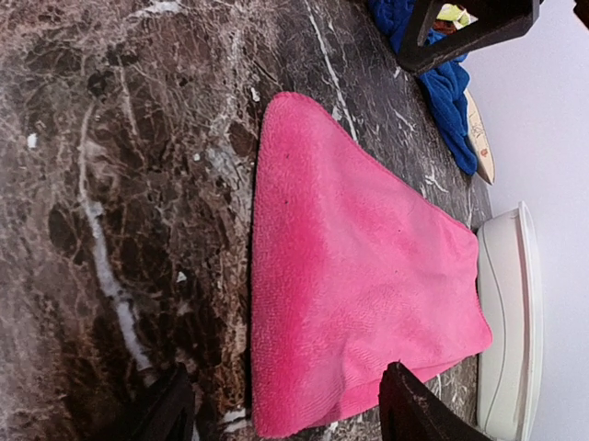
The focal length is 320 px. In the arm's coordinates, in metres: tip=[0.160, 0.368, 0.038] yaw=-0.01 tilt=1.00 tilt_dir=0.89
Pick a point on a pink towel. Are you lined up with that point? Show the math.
Pink towel: at (364, 270)
Where the gripper would land if lowered vertically: (262, 374)
Gap right in the image ≈ 0.061 m
Gap up in the image ≈ 0.042 m
Image right, in the arm's axes = (cos(yaw), sin(yaw)) = (cos(-0.01), sin(-0.01)) = (1.000, -0.010)
Image up, in the arm's axes = (-sin(yaw), cos(yaw)) = (0.010, 1.000)
Move = gap right * image right + gap up * image up = 0.061 * (1.000, -0.010) + 0.042 * (0.010, 1.000) = (0.061, 0.041) m
Goal = tip + move = (0.160, 0.368) + (0.061, 0.041) = (0.221, 0.409) m
Distance to move = sqrt(0.061^2 + 0.041^2) = 0.073 m
Lined up (within 0.02 m)? 0.073 >= 0.02, so no
